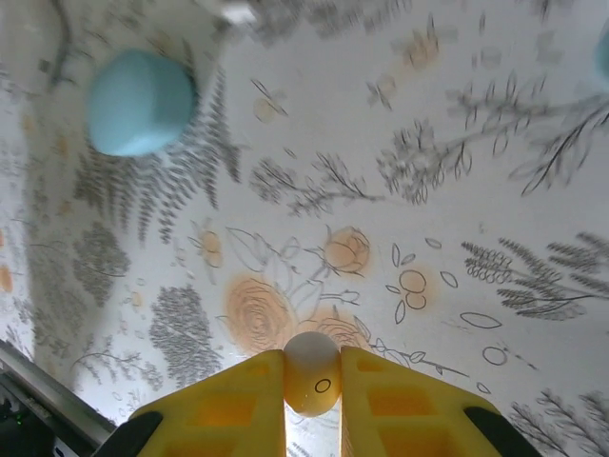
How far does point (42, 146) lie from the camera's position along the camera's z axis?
10.59 inches

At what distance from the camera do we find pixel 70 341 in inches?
11.19

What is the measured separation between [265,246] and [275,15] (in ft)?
0.297

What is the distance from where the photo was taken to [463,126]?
0.356 feet

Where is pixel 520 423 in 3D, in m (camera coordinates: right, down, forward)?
(0.064, 0.058, 0.110)

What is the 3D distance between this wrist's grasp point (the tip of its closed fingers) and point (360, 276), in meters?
0.048

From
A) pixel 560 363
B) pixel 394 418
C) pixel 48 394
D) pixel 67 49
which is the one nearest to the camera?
pixel 394 418

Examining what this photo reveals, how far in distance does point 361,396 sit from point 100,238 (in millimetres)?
223

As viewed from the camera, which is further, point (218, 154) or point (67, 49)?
point (67, 49)

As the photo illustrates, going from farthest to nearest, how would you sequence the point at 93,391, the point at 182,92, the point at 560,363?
1. the point at 93,391
2. the point at 182,92
3. the point at 560,363

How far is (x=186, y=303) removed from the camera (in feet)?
0.637

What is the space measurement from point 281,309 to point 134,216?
0.111 metres

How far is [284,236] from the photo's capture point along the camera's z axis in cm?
15.2

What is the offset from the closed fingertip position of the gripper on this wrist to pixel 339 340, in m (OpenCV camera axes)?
(0.011, 0.008, 0.050)

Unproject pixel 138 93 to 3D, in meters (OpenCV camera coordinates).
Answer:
(-0.070, -0.056, 0.153)

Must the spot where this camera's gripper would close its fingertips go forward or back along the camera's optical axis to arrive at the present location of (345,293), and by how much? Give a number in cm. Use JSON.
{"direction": "forward", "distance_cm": 4.5}

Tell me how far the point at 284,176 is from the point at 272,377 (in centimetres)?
8.8

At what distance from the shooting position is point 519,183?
10.2cm

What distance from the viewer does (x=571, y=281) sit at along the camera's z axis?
0.322 feet

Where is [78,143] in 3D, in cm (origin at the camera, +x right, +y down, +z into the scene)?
(-14.8, -5.5, 23.8)

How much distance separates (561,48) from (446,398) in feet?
0.295

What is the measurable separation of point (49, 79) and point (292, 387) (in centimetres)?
26.4

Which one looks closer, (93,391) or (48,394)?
(93,391)

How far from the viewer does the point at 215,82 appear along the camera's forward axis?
0.534 feet

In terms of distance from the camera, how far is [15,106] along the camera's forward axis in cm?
28.6

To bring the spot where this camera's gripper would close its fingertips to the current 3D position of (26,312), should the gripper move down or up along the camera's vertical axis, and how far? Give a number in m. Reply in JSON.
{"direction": "down", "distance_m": 0.041}

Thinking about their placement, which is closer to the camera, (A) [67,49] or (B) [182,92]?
(B) [182,92]
